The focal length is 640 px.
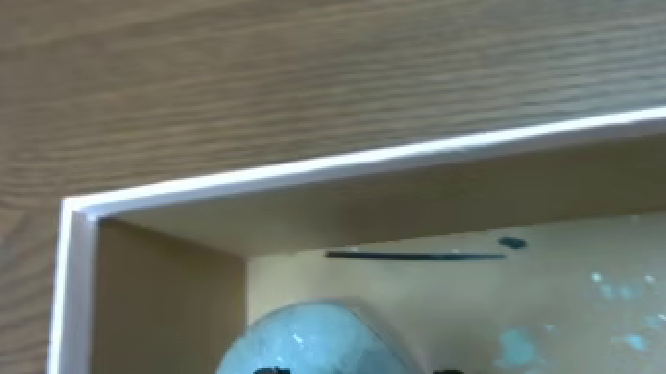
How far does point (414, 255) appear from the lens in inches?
9.39

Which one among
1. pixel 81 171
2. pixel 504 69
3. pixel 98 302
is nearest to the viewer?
pixel 98 302

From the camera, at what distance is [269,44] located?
0.939 ft

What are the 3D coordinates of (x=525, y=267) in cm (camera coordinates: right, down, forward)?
(6.9, 2.9, 22.4)

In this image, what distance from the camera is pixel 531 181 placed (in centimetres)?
16.3

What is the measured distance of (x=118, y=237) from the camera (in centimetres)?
18.5

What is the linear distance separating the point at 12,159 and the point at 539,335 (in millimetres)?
261

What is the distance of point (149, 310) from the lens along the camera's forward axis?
195 millimetres

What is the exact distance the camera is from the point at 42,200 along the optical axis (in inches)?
12.12

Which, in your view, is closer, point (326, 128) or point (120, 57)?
point (326, 128)

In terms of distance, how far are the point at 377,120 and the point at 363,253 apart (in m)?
0.055

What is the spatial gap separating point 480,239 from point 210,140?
12.7cm

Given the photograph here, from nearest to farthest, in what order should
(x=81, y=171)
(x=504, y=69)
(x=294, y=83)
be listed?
1. (x=504, y=69)
2. (x=294, y=83)
3. (x=81, y=171)

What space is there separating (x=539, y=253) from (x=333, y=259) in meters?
0.077

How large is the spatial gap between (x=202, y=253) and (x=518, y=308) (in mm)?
113

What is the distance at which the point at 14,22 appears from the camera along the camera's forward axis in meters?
0.344

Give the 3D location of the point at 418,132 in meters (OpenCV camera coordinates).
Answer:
(0.034, -0.022, 0.252)

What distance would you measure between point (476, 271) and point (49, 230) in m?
0.198

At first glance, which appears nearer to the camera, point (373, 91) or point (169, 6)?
point (373, 91)

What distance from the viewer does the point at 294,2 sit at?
0.287 meters

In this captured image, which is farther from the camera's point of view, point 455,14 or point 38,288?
point 38,288

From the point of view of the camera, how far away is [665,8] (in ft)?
0.758

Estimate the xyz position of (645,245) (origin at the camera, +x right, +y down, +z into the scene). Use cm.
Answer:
(10.7, 2.0, 21.3)
